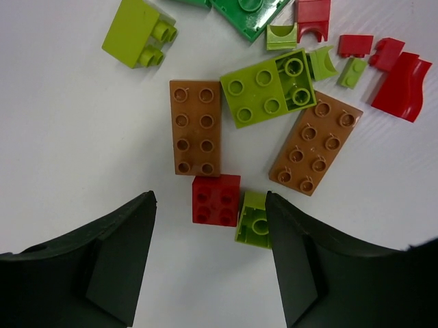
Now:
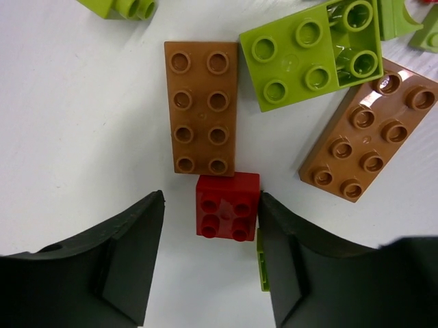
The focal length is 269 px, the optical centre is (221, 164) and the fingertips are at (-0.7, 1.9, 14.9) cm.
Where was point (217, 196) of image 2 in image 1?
[208, 192]
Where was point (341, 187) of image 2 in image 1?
[298, 184]
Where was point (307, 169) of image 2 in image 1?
[273, 170]
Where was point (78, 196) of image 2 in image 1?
[99, 194]
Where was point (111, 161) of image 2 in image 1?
[127, 165]
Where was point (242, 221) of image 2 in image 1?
[227, 210]
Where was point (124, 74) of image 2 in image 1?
[140, 102]
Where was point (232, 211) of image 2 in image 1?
[219, 203]
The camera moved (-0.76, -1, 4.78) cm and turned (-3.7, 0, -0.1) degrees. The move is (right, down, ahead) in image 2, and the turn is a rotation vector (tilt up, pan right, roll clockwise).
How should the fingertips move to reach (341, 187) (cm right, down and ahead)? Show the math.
In image 1: (298, 184)
Lens distortion: small
Corrected for the turn = (298, 184) rotated by (3.7, 0, 0.1) degrees = (298, 167)
Shift in x = 298 - 341 = -43 px
Pixels from centre = 298 - 221 = 77 px
Depth = (focal length × move right - pixels from centre × move ahead) / shift = (269 × (-0.76) - 77 × 4.78) / (-43) = (-204.44 - 368.06) / (-43) = -572.5 / (-43) = 13.3 cm
Right of the camera = (x - centre x) × depth / focal length = (341 - 221) × 13.3 / 269 = 5.9 cm
Down from the camera = (y - centre y) × depth / focal length = (187 - 164) × 13.3 / 269 = 1.1 cm
Offset = (right, down, depth) - fingertips = (5.9, 1.1, 13.3) - (-0.7, 1.9, 14.9) = (6.6, -0.8, -1.6) cm
Is that point where the fingertips would close? no
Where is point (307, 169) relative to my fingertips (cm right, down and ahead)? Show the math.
In image 1: (273, 170)
Lens distortion: small
Corrected for the turn = (273, 170) rotated by (3.7, 0, 0.1) degrees = (273, 153)
Shift in x = 273 - 307 = -34 px
Pixels from centre = 273 - 221 = 52 px
Depth = (focal length × move right - pixels from centre × move ahead) / shift = (269 × (-0.76) - 52 × 4.78) / (-34) = (-204.44 - 248.56) / (-34) = -453 / (-34) = 13.3 cm
Right of the camera = (x - centre x) × depth / focal length = (307 - 221) × 13.3 / 269 = 4.3 cm
Down from the camera = (y - centre y) × depth / focal length = (169 - 164) × 13.3 / 269 = 0.2 cm
Offset = (right, down, depth) - fingertips = (4.3, 0.2, 13.3) - (-0.7, 1.9, 14.9) = (5.0, -1.7, -1.6) cm
Is that point where the fingertips would close? no
